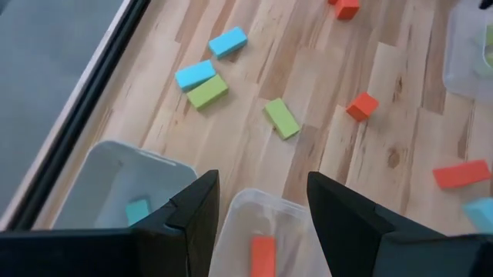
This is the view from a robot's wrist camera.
If I poke the left side of the green block at (281, 118), as seen in the image, does it move closer to the red block at (457, 176)? Format: JSON
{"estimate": "yes"}
Coming at the blue block at (229, 41) from the side opposite the red block at (457, 176): is that the left or right in the camera image? Format: JSON
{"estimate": "left"}
If a robot asked for the rightmost of the red-orange cube at (363, 105) and the blue block at (229, 41) picked the red-orange cube at (363, 105), did it make a mistake? Format: JSON
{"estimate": "no"}
Which side of the red-orange cube at (363, 105), right or left from the camera's view, is farther from the green block at (281, 118) for a hand to reach in? Format: JSON
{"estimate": "right"}
If you crop this photo from the top edge downward, is the red-orange cube at (363, 105) the last of the two to be cut away, compared with the red block at (457, 176)? Format: JSON
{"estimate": "no"}
